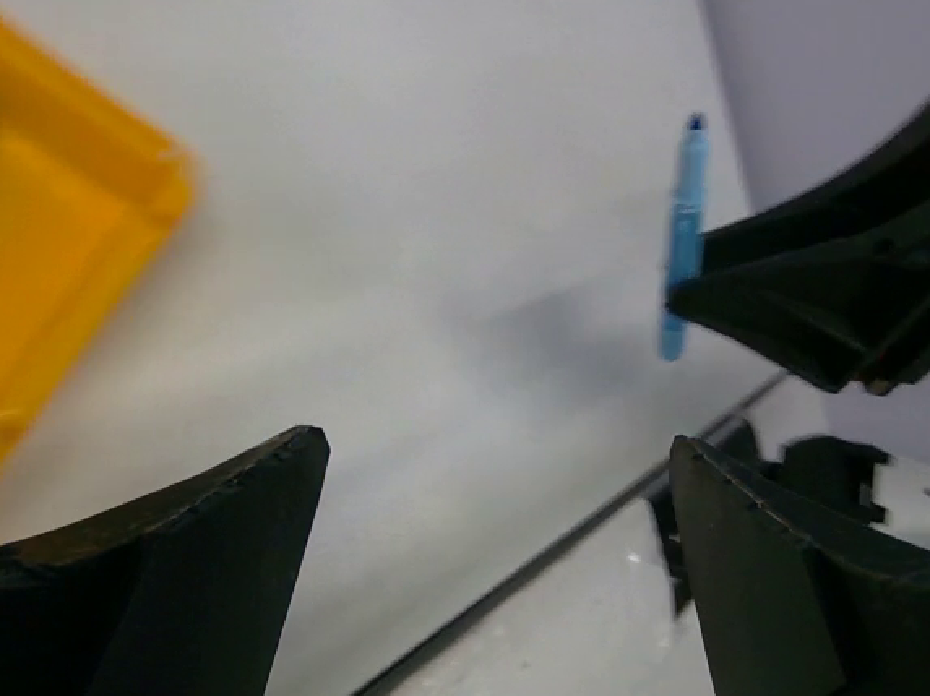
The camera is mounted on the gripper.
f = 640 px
Would the hand remain short of the yellow-orange tray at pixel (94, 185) following a 4 inches forward move along its axis?
A. No B. Yes
B. Yes
Left or right: where is the blue pen relative to the jaws?
A. right B. left
A. right
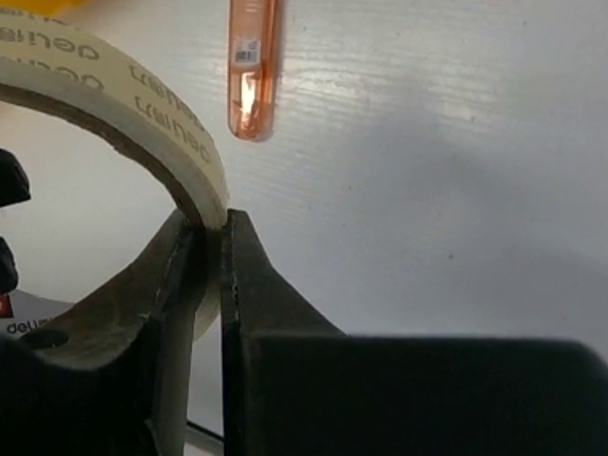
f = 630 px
Would the hand remain short of the orange pen following a 4.9 inches forward move along its axis?
A. Yes B. No
A. Yes
Left or right: where is the orange pen relative to the jaws?
A. right B. left
A. right
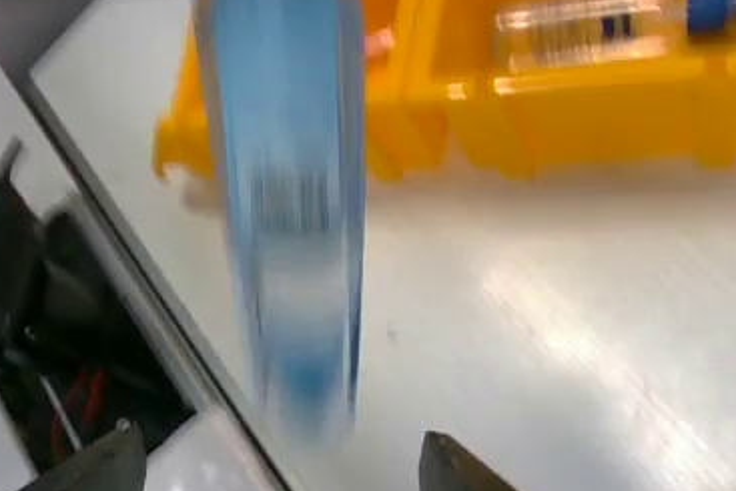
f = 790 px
Would the hand remain short of the blue cap following a 20 inches forward move along its axis?
A. Yes B. No
B. No
Left or right: where is the blue cap relative to the jaws?
A. left B. right
B. right
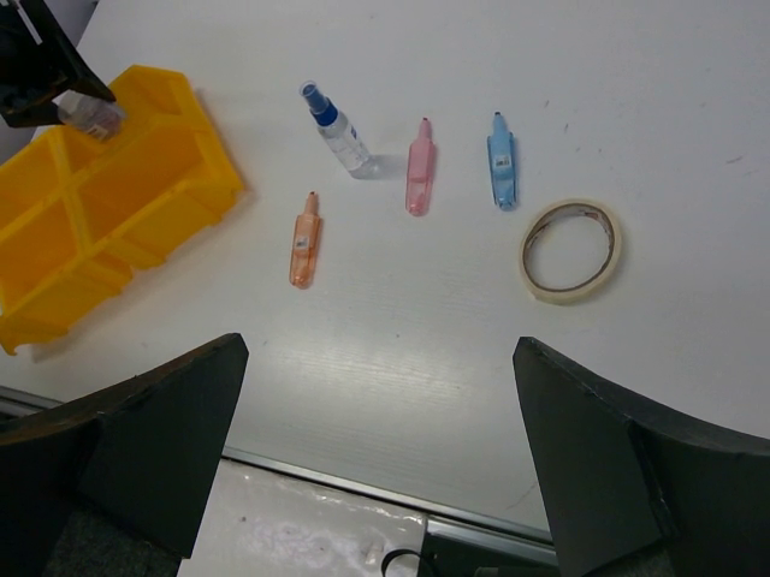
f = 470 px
Would the hand remain short of the blue pen at pixel (501, 141) following a 8.8 inches forward move along its axis?
A. No B. Yes
B. Yes
Left or right: where is the orange pen at pixel (308, 221) relative to the jaws?
A. left B. right
A. left
